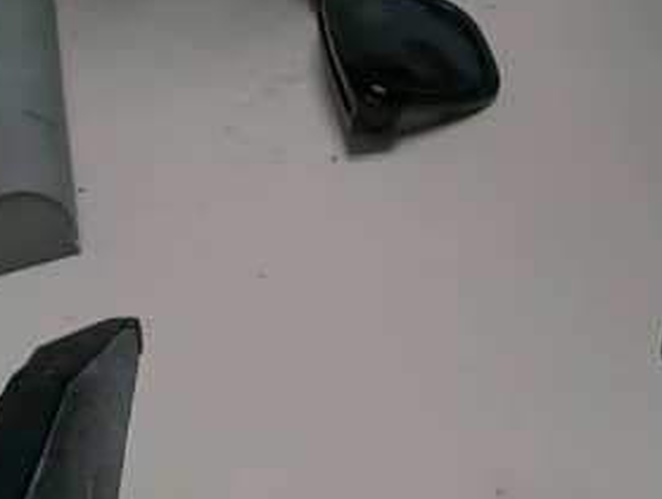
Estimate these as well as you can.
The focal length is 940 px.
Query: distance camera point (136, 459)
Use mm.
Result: 205 millimetres
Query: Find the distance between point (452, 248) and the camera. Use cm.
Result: 23.7 centimetres
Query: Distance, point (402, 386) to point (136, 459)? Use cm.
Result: 6.1 centimetres
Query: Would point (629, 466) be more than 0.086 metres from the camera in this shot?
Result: yep
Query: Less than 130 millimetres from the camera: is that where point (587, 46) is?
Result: nope
